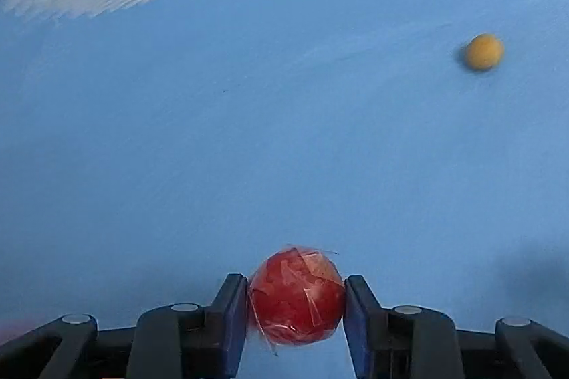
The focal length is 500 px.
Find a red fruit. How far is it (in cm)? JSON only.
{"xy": [295, 297], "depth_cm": 13.4}
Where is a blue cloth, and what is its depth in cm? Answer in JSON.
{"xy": [180, 135], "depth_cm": 31.0}
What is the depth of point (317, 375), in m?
0.24
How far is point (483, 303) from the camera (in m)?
0.26
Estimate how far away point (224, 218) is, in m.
0.28
